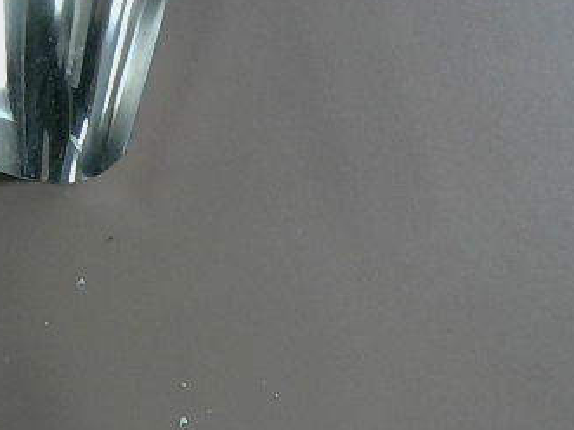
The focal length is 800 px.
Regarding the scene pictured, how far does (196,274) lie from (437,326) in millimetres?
98

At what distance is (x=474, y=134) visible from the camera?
32.4 cm

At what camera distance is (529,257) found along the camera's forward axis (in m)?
0.323

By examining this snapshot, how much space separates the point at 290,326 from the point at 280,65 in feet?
0.338

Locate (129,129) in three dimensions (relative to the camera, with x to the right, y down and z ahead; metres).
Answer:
(-0.057, -0.031, 0.293)

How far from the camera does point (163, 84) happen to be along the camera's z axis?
0.316 m

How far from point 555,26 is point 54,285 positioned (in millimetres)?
223

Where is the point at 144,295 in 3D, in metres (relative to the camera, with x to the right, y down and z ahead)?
(-0.056, 0.032, 0.312)

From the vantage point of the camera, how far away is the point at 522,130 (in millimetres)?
325

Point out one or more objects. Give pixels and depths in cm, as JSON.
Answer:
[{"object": "metal scoop", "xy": [39, 21], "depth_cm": 28.9}]

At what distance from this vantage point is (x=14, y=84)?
0.291 m

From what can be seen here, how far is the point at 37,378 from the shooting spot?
0.307 meters

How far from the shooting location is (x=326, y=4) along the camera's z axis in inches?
12.68

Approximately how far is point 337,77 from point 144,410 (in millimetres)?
151

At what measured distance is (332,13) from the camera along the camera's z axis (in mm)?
322
